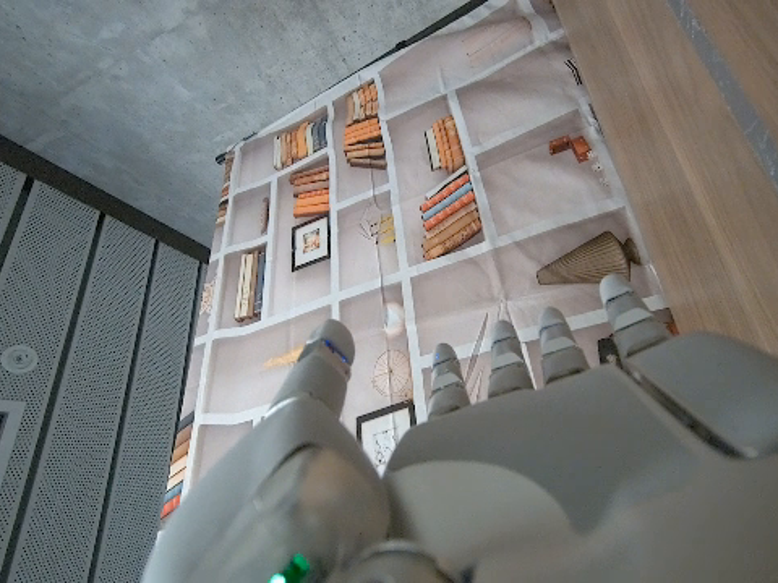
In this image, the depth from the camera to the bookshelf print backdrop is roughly 67 cm.
